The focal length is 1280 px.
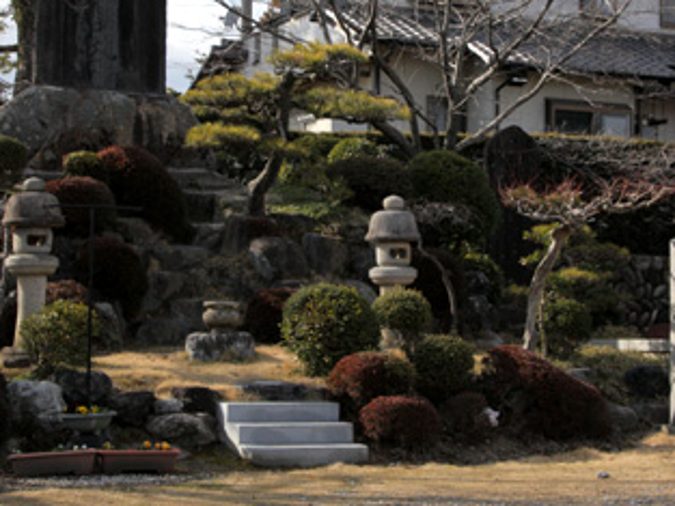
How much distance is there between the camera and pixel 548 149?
20.8m

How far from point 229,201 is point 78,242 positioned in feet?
9.14

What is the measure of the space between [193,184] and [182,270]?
283 cm

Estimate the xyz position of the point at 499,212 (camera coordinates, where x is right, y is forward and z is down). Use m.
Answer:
(2.24, 17.70, -0.57)

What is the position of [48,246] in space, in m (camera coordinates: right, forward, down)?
(-2.89, 13.00, -0.07)

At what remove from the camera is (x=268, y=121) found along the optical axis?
19013mm

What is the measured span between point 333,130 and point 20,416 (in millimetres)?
13013

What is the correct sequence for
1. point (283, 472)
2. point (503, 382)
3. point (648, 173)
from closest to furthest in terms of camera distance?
point (283, 472)
point (503, 382)
point (648, 173)

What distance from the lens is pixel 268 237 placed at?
637 inches

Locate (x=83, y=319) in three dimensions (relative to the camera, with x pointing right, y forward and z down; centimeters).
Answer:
(-224, 1150, 58)

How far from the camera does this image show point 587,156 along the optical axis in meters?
20.9

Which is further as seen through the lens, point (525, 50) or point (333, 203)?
point (525, 50)

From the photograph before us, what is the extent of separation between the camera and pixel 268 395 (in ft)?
38.4

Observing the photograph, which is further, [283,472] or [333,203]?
[333,203]

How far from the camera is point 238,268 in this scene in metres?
15.8

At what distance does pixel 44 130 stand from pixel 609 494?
437 inches

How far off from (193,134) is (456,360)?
5.81 metres

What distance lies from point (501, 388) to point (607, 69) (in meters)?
12.9

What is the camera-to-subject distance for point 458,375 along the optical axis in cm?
1217

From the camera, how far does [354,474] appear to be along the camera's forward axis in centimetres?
1016

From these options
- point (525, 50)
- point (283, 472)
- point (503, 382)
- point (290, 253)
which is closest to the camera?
point (283, 472)

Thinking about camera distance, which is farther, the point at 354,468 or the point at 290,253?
the point at 290,253

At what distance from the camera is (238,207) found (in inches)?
684
